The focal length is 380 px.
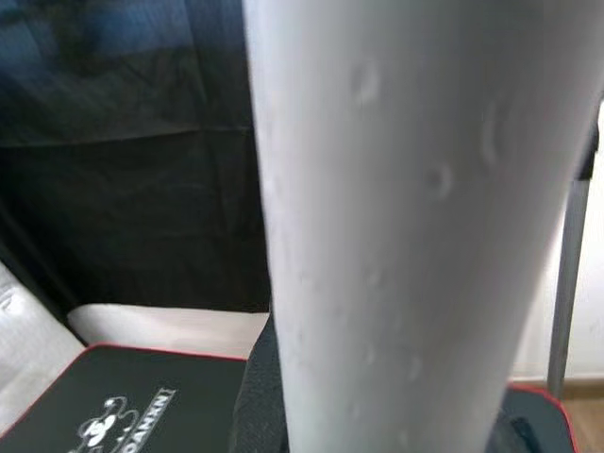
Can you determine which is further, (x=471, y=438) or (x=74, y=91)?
(x=74, y=91)

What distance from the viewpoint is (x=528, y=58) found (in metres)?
0.041

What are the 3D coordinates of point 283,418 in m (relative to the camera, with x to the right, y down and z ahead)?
(-0.004, 0.035, 0.067)

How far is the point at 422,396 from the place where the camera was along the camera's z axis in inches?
2.16

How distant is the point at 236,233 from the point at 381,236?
0.603 meters

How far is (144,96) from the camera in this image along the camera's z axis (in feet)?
1.782

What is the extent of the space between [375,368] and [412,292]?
0.013 meters

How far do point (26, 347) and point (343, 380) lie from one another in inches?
34.22

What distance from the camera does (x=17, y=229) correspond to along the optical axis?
2.461 ft

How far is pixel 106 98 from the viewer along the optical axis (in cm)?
55.8

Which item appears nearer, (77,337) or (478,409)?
(478,409)

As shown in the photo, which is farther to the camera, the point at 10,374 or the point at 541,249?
the point at 10,374

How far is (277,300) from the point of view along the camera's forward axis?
0.062m

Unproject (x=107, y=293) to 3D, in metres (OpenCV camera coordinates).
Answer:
(-0.402, 0.143, 0.768)

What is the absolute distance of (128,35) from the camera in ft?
1.639

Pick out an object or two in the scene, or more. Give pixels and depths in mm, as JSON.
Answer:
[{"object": "white grip", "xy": [414, 226], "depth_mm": 46}]

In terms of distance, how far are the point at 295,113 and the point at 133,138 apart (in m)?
0.609

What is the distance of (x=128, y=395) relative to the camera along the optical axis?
47.8 cm
